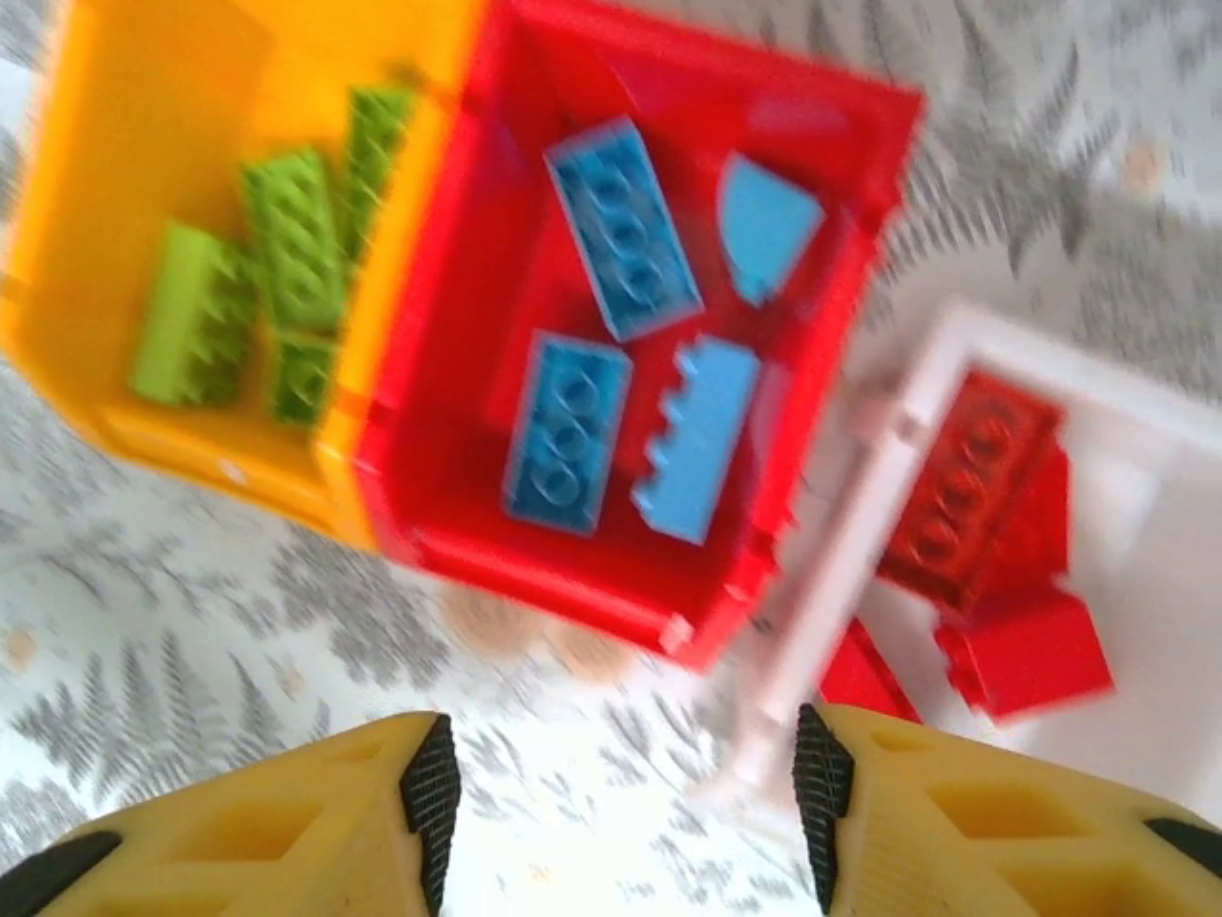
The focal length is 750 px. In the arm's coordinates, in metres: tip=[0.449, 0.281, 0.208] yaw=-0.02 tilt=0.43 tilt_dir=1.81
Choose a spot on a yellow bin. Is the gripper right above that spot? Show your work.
Yellow bin: at (134, 96)
Where the gripper would land: (674, 550)
Offset right in the image ≈ -0.166 m
Offset up in the image ≈ 0.149 m
Image right, in the arm's axes = (cos(yaw), sin(yaw)) = (cos(-0.02), sin(-0.02)) = (1.000, -0.020)
Image up, in the arm's axes = (-sin(yaw), cos(yaw)) = (0.020, 1.000)
Move = offset right × image right + offset up × image up = -0.166 × (1.000, -0.020) + 0.149 × (0.020, 1.000) = (-0.163, 0.152) m
New position = tip + move = (0.449, 0.281) + (-0.163, 0.152) = (0.286, 0.433) m
Length of the move = √((-0.163)² + 0.152²) = 0.223 m
Lined up (within 0.02 m)? 0.223 ≥ 0.02, so no
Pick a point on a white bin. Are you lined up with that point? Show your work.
White bin: at (1148, 518)
Where the gripper would land: (674, 550)
Offset right in the image ≈ 0.164 m
Offset up in the image ≈ 0.009 m
Image right, in the arm's axes = (cos(yaw), sin(yaw)) = (cos(-0.02), sin(-0.02)) = (1.000, -0.020)
Image up, in the arm's axes = (-sin(yaw), cos(yaw)) = (0.020, 1.000)
Move = offset right × image right + offset up × image up = 0.164 × (1.000, -0.020) + 0.009 × (0.020, 1.000) = (0.164, 0.006) m
New position = tip + move = (0.449, 0.281) + (0.164, 0.006) = (0.613, 0.287) m
Length of the move = √(0.164² + 0.006²) = 0.164 m
Lined up (within 0.02 m)? 0.164 ≥ 0.02, so no
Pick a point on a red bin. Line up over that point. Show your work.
Red bin: at (842, 325)
Where the gripper would land: (674, 550)
Offset right in the image ≈ 0.046 m
Offset up in the image ≈ 0.067 m
Image right, in the arm's axes = (cos(yaw), sin(yaw)) = (cos(-0.02), sin(-0.02)) = (1.000, -0.020)
Image up, in the arm's axes = (-sin(yaw), cos(yaw)) = (0.020, 1.000)
Move = offset right × image right + offset up × image up = 0.046 × (1.000, -0.020) + 0.067 × (0.020, 1.000) = (0.047, 0.066) m
New position = tip + move = (0.449, 0.281) + (0.047, 0.066) = (0.496, 0.347) m
Length of the move = √(0.047² + 0.066²) = 0.081 m
Lined up before moving (within 0.02 m)? 0.081 ≥ 0.02, so no
